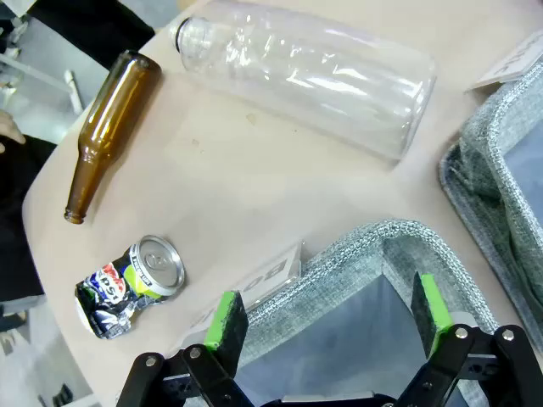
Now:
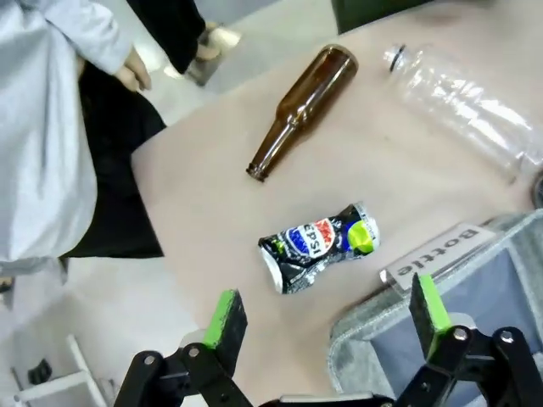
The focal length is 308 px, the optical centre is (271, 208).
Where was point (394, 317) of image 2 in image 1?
hidden
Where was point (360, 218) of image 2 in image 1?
[130, 261]
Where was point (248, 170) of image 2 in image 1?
[65, 216]
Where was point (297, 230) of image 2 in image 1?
[95, 275]
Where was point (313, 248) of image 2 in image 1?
[111, 294]
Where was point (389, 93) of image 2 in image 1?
[204, 82]
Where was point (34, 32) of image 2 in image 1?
out of view
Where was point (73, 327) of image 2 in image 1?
hidden
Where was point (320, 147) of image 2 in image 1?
[132, 171]
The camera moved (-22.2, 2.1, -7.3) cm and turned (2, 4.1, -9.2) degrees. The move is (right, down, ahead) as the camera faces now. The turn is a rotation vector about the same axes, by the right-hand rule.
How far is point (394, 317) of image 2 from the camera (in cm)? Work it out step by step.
Match in image 1: hidden, so can't triangulate
Estimated depth ≈ 31.0 cm
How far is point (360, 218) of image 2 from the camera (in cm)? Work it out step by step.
Match in image 1: (130, 261)
Lens distortion: too large to triangulate
Estimated depth ≈ 29.3 cm
